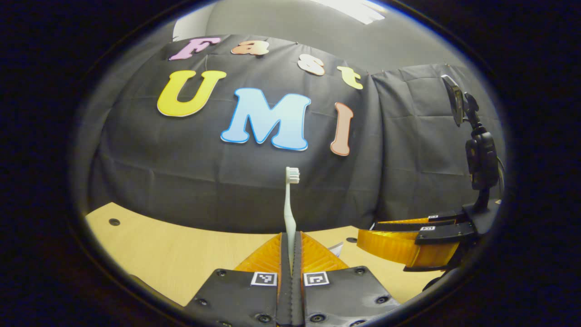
Does pixel (371, 180) appear closer to the camera than the black cloth wall near (181, 173) in this picture?
Options: No | Yes
Answer: No
Which of pixel (274, 173) and pixel (310, 61) is the camera farther from?
Options: pixel (310, 61) | pixel (274, 173)
Answer: pixel (310, 61)
Would you say pixel (299, 64) is behind pixel (387, 93), depth-wise, from the camera's view?
Options: No | Yes
Answer: No
Estimate depth: pixel (259, 235).
Options: 25.5 centimetres | 118.9 centimetres | 55.1 centimetres | 11.8 centimetres
Answer: 55.1 centimetres
How far into the scene is pixel (258, 240), counting from the camera?
Options: 25.8 centimetres | 13.4 centimetres | 95.7 centimetres | 49.7 centimetres
Answer: 49.7 centimetres
Please compute the straight-line distance between the black cloth wall near (181, 173) and pixel (259, 235).
Options: 21.5 centimetres | 47.0 centimetres
Answer: 47.0 centimetres
